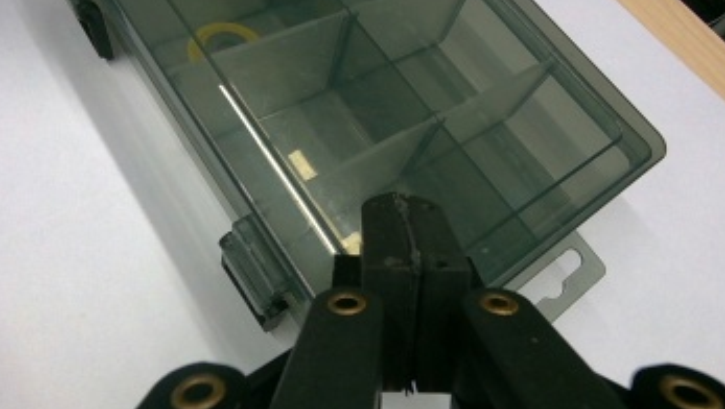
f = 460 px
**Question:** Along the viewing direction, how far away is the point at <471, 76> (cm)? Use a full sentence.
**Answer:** In this image, the depth of the point at <471, 76> is roughly 21.0 cm.

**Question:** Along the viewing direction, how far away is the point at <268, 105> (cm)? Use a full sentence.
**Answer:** In this image, the depth of the point at <268, 105> is roughly 16.9 cm.

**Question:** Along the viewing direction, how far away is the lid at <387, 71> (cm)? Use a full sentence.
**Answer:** In this image, the depth of the lid at <387, 71> is roughly 15.0 cm.

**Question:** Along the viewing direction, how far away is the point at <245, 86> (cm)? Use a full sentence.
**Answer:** In this image, the depth of the point at <245, 86> is roughly 15.0 cm.

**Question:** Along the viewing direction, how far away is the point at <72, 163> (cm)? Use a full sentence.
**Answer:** In this image, the depth of the point at <72, 163> is roughly 14.9 cm.

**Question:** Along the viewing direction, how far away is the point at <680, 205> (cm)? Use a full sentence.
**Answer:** In this image, the depth of the point at <680, 205> is roughly 20.8 cm.

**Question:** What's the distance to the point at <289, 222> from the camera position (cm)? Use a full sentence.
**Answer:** In this image, the depth of the point at <289, 222> is roughly 11.5 cm.

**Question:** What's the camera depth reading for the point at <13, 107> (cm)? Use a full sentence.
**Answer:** The camera is separated from the point at <13, 107> by 15.3 cm.

